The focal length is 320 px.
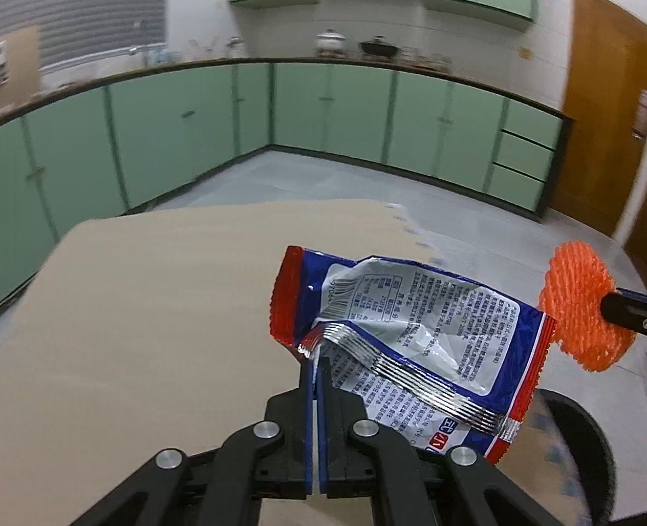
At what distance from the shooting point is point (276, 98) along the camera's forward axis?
215.9cm

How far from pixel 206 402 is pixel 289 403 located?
0.510 ft

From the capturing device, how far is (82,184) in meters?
1.09

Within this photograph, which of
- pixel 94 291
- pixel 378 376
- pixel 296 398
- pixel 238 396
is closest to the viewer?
pixel 296 398

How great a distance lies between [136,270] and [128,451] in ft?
0.74

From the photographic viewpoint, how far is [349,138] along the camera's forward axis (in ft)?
6.92

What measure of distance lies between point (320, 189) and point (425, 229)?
652 millimetres

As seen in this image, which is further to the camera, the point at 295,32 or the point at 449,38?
the point at 295,32

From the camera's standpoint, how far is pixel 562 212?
2038 mm

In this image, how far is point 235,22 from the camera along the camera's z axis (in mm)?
2058

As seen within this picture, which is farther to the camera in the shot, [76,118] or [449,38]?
[449,38]

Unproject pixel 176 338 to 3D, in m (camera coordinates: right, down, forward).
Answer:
(-0.133, 0.066, 0.255)

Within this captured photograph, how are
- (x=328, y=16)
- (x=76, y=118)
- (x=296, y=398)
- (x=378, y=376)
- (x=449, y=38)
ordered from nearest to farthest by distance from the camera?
(x=296, y=398)
(x=378, y=376)
(x=76, y=118)
(x=449, y=38)
(x=328, y=16)

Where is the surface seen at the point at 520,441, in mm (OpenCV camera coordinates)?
(161, 139, 185)

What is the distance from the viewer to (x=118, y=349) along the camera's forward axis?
23.6cm

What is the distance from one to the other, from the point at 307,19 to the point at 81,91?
2052 mm

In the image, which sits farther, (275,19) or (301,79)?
(275,19)

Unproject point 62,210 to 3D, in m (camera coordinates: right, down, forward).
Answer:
(-1.160, -0.265, 1.032)

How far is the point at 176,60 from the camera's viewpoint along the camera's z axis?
5.736ft

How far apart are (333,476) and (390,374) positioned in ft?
0.21

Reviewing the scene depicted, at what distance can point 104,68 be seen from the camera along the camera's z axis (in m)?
1.22

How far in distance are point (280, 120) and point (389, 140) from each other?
868 mm

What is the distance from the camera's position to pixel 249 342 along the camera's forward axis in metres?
0.26
